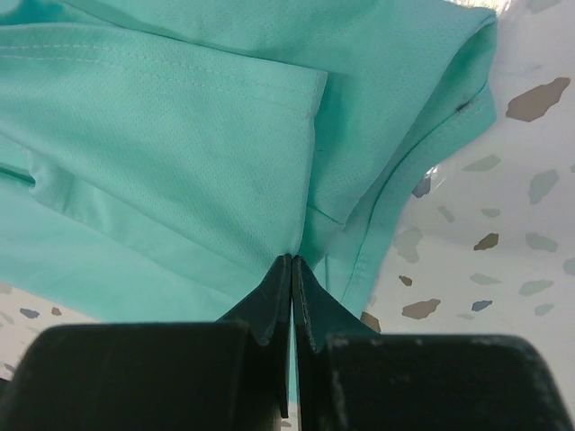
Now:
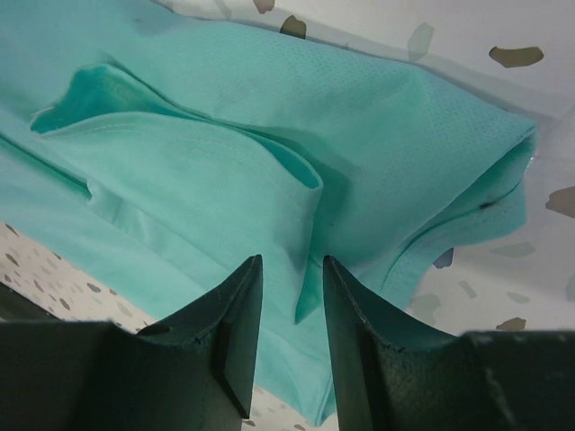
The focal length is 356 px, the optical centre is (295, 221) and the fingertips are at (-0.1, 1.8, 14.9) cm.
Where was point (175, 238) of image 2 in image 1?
[140, 218]
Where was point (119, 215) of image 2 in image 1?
[71, 201]
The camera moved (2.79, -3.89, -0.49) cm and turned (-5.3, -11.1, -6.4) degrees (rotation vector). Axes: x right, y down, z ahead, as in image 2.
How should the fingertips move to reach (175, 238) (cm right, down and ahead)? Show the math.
In image 1: (140, 218)
Lens distortion: small
Without the rotation = (140, 218) rotated by (5.3, 11.1, 6.4) degrees = (219, 173)
Disparity in y = 173 - 238 = -65 px
Pixels from centre = 173 - 221 = -48 px
Depth = (focal length * move down - pixels from centre * move ahead) / disparity = (356 * (-3.89) - (-48) * (-0.49)) / (-65) = (-1384.84 - 23.52) / (-65) = -1408.36 / (-65) = 21.7 cm
Right of the camera = (x - centre x) * depth / focal length = (175 - 295) * 21.7 / 356 = -7.3 cm
Down from the camera = (y - centre y) * depth / focal length = (238 - 221) * 21.7 / 356 = 1.0 cm
From the fingertips = (right, down, depth) - fingertips = (-7.3, 1.0, 21.7) - (-0.1, 1.8, 14.9) = (-7.2, -0.8, 6.8) cm
Would closing now pinch that exact spot? no
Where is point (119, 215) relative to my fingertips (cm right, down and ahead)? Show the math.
In image 1: (71, 201)
Lens distortion: small
Without the rotation = (71, 201) rotated by (5.3, 11.1, 6.4) degrees = (161, 152)
Disparity in y = 152 - 215 = -63 px
Pixels from centre = 152 - 221 = -69 px
Depth = (focal length * move down - pixels from centre * move ahead) / disparity = (356 * (-3.89) - (-69) * (-0.49)) / (-63) = (-1384.84 - 33.81) / (-63) = -1418.65 / (-63) = 22.5 cm
Right of the camera = (x - centre x) * depth / focal length = (119 - 295) * 22.5 / 356 = -11.1 cm
Down from the camera = (y - centre y) * depth / focal length = (215 - 221) * 22.5 / 356 = -0.4 cm
From the fingertips = (right, down, depth) - fingertips = (-11.1, -0.4, 22.5) - (-0.1, 1.8, 14.9) = (-11.0, -2.2, 7.6) cm
Would closing now pinch that exact spot? no
